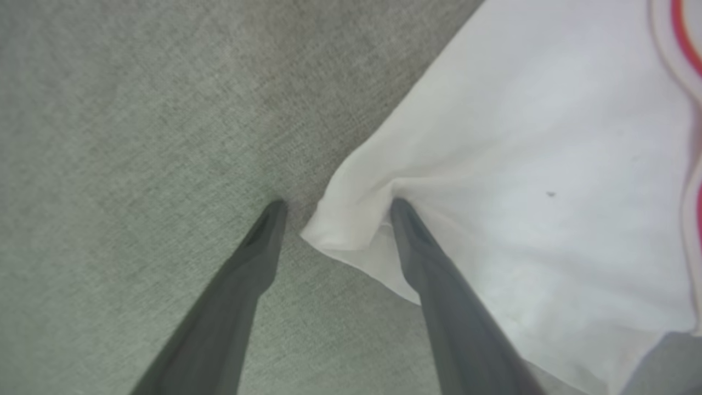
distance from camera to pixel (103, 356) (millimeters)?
126 millimeters

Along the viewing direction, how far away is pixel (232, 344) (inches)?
2.4 inches

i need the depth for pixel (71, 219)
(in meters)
0.102 meters

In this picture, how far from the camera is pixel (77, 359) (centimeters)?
12.8 centimeters

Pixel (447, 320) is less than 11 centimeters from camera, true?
yes

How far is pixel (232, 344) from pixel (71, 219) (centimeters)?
9.6 centimeters

